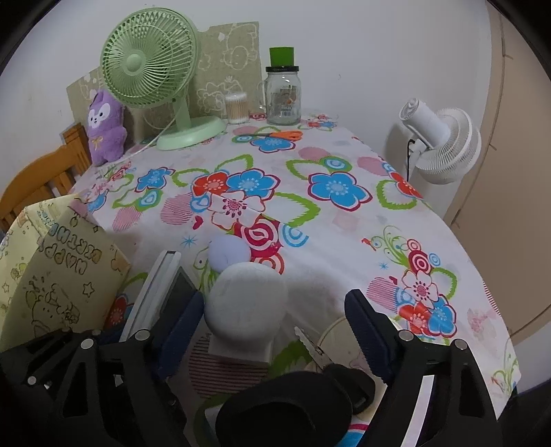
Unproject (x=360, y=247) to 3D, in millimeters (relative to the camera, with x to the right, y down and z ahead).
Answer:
(81, 11, 188)

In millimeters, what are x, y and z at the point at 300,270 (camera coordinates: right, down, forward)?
(22, 29, 175)

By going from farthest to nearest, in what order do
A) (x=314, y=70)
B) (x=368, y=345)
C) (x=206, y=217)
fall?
(x=314, y=70) → (x=206, y=217) → (x=368, y=345)

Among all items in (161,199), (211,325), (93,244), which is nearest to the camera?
(211,325)

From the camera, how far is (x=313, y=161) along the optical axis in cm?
30.4

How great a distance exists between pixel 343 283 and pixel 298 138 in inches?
11.73

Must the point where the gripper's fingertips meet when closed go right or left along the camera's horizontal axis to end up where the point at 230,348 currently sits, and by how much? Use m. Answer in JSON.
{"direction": "left", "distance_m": 0.027}

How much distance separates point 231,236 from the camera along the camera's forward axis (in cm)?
19.4

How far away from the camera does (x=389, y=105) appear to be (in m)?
0.536

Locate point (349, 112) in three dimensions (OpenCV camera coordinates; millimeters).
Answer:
(235, -386, 552)

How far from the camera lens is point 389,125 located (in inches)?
23.30

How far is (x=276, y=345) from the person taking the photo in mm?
134

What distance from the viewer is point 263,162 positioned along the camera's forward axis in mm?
308

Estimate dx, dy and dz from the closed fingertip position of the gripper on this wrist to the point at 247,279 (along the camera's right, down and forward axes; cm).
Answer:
(-1.6, -1.1, -1.0)

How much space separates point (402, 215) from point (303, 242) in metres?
0.130

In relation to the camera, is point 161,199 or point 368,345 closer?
point 368,345

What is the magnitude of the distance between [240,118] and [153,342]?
1.681 ft

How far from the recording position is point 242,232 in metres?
0.207

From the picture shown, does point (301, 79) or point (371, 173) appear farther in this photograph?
point (301, 79)

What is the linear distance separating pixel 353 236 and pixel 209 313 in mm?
151

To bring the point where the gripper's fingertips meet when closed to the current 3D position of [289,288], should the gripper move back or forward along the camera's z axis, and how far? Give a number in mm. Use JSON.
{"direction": "forward", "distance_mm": 35}

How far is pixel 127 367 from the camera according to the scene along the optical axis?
50 millimetres

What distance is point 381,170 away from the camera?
0.943 ft

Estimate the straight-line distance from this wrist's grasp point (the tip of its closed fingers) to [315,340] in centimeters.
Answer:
4.7

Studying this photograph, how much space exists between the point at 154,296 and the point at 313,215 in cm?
16.8

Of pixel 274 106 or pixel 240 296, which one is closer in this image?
pixel 240 296

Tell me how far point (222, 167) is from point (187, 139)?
16.3cm
